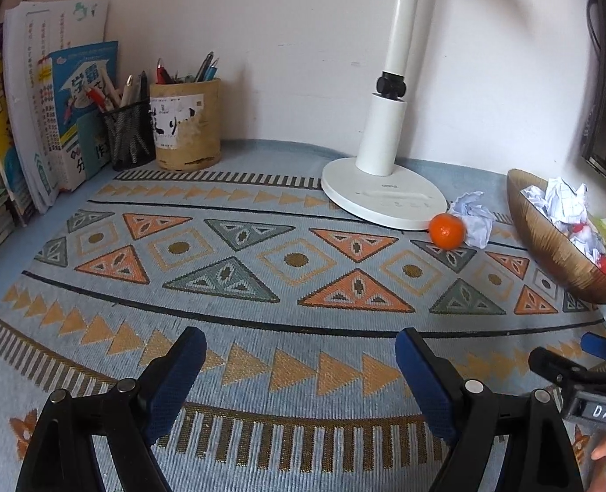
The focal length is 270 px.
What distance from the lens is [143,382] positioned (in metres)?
0.064

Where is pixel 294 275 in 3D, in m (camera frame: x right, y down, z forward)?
(-0.006, 0.022, 0.199)

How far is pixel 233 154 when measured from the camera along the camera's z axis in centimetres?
37.0

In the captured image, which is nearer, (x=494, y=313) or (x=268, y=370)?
(x=268, y=370)

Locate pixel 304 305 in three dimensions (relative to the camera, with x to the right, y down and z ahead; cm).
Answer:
(0.1, 4.0, 17.9)

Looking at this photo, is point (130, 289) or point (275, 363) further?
point (130, 289)

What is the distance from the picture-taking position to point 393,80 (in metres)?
0.256

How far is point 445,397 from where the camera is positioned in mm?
62

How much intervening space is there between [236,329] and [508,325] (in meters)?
0.219

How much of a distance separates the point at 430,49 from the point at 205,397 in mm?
457

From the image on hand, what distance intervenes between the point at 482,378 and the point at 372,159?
0.267 meters

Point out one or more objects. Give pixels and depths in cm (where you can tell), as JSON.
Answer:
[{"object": "white lamp pole", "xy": [402, 30]}, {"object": "gold bowl", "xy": [555, 249]}, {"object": "crumpled paper ball", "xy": [474, 219], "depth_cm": 23.6}, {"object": "orange tangerine", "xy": [447, 230], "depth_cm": 23.1}]

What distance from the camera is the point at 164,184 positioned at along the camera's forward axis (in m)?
0.295

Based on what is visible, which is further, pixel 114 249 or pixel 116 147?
pixel 116 147

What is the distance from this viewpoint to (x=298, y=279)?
0.646 feet

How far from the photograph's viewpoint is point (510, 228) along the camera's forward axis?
30.8 cm

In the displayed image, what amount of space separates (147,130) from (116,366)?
1.123ft

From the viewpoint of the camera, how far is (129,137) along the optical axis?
31.0 centimetres
